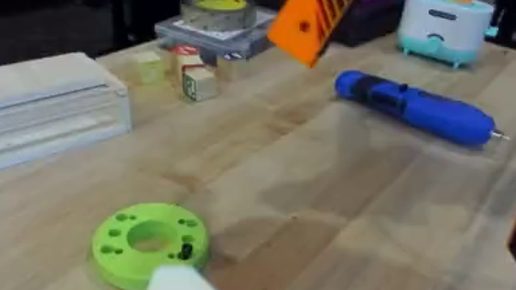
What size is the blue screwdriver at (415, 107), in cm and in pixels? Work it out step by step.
Physical size ≈ 22.7 cm
Edge pixels: (336, 81), (509, 139)
Apparent size = √((509 − 336)² + (139 − 81)²) = 182 px
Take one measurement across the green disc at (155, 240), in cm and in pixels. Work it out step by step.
Physical size ≈ 8.7 cm
Edge pixels: (97, 265), (201, 221)
Apparent size = √((201 − 97)² + (265 − 221)²) = 113 px
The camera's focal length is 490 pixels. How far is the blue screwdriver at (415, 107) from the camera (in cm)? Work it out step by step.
Distance from the camera = focal length × physical size ÷ apparent size = 490 × 22.7 ÷ 182 = 61.1 cm
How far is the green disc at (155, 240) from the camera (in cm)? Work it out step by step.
Distance from the camera = focal length × physical size ÷ apparent size = 490 × 8.7 ÷ 113 = 37.7 cm
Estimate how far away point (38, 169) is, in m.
0.471
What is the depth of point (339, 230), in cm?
44.3
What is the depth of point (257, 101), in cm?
62.6
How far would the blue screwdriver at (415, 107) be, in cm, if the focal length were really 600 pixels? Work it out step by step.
Distance from the camera = focal length × physical size ÷ apparent size = 600 × 22.7 ÷ 182 = 74.8 cm
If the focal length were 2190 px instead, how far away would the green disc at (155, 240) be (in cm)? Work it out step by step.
Distance from the camera = focal length × physical size ÷ apparent size = 2190 × 8.7 ÷ 113 = 168.6 cm
